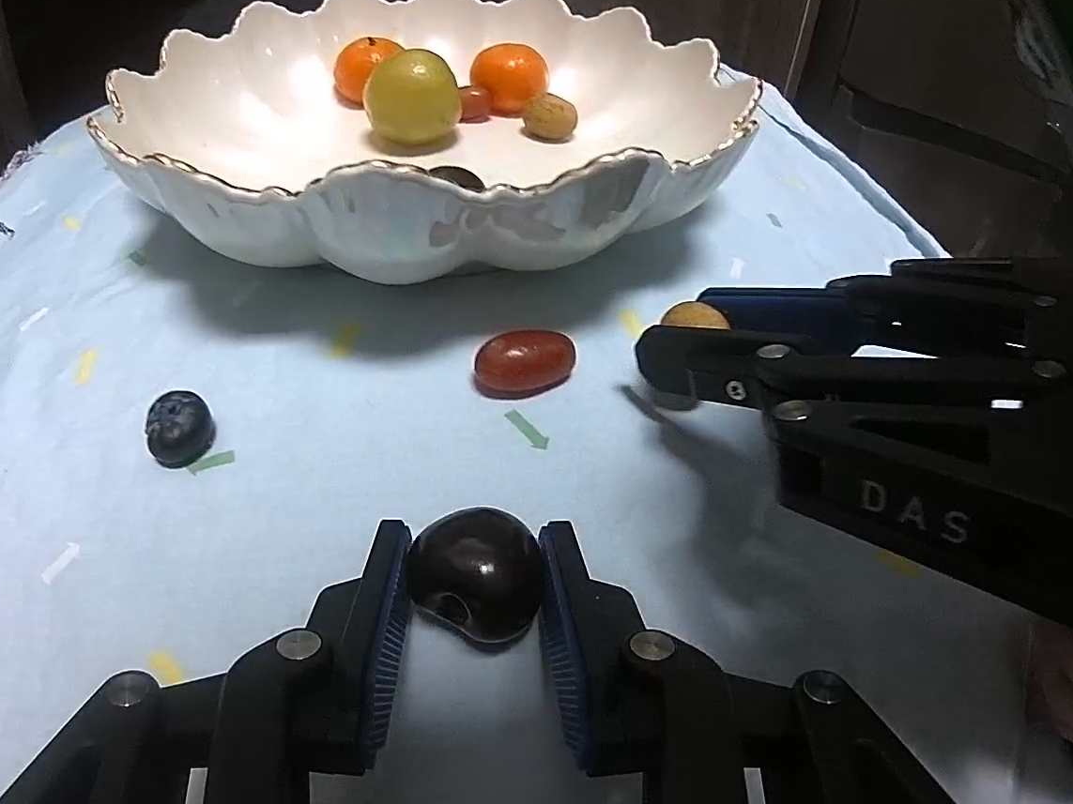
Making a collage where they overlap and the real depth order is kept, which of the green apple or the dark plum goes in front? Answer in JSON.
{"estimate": "the dark plum"}
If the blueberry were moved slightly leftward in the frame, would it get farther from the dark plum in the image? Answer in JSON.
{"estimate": "yes"}
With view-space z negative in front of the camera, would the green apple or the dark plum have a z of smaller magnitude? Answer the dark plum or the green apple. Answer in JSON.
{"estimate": "the dark plum"}
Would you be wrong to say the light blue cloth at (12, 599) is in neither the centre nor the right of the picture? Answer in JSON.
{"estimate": "no"}
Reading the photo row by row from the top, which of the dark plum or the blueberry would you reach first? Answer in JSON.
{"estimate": "the blueberry"}
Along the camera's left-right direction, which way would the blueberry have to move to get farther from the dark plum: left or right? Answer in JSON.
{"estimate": "left"}
